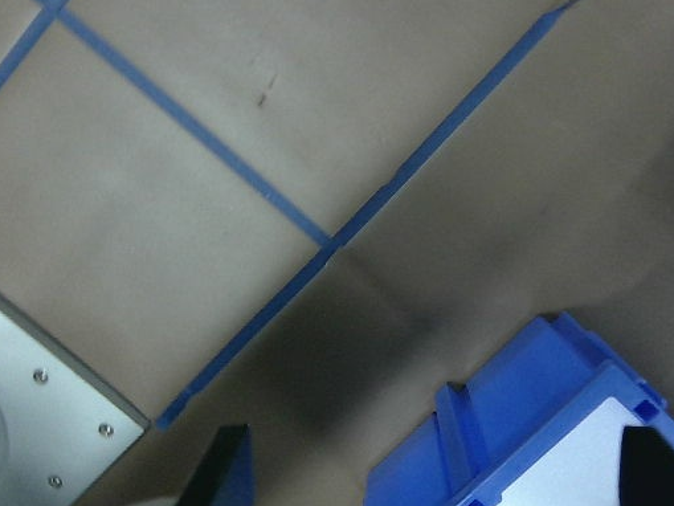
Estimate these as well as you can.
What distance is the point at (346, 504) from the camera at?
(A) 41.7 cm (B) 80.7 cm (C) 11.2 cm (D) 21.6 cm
A
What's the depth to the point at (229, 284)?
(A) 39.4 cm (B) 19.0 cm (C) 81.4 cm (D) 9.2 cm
A
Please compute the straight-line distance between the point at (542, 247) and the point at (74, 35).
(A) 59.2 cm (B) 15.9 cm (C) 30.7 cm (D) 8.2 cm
C
